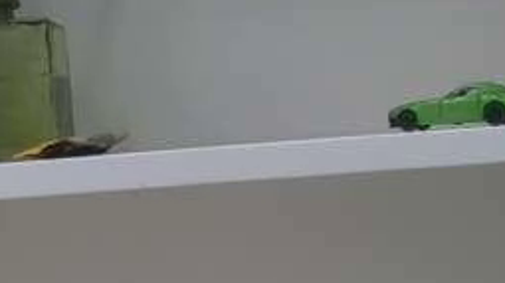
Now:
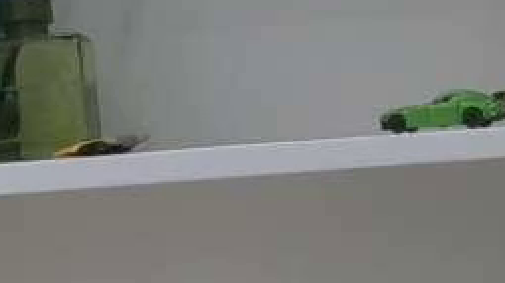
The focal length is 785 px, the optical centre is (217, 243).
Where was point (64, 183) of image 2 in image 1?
[23, 189]
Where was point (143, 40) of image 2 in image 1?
[124, 29]
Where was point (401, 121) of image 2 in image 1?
[411, 118]
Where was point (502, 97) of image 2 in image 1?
out of view
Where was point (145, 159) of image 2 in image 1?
[117, 161]
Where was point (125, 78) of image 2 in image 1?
[104, 71]
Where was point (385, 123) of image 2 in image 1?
[394, 120]
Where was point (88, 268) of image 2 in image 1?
[64, 280]
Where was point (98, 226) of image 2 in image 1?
[74, 234]
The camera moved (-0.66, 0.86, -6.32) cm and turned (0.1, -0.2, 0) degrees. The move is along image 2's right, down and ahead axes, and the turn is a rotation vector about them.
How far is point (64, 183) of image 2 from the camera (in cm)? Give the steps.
In image 1: (23, 189)
Lens distortion: small
Corrected for the turn = (23, 189) rotated by (-0.1, 0.2, 0) degrees = (26, 190)
Disparity in x = 26 - 64 = -38 px
Pixels from centre = 26 - 217 = -191 px
Depth = (focal length · move right - pixels from centre · move ahead) / disparity = (785 · (-0.66) - (-191) · (-6.32)) / (-38) = (-518.1 - 1207.12) / (-38) = -1725.22 / (-38) = 45.4 cm
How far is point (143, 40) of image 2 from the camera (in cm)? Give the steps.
In image 1: (124, 29)
Lens distortion: small
Corrected for the turn = (124, 29) rotated by (-0.1, 0.2, 0) degrees = (127, 31)
Disparity in x = 127 - 143 = -16 px
Pixels from centre = 127 - 217 = -90 px
Depth = (focal length · move right - pixels from centre · move ahead) / disparity = (785 · (-0.66) - (-90) · (-6.32)) / (-16) = (-518.1 - 568.8) / (-16) = -1086.9 / (-16) = 67.9 cm
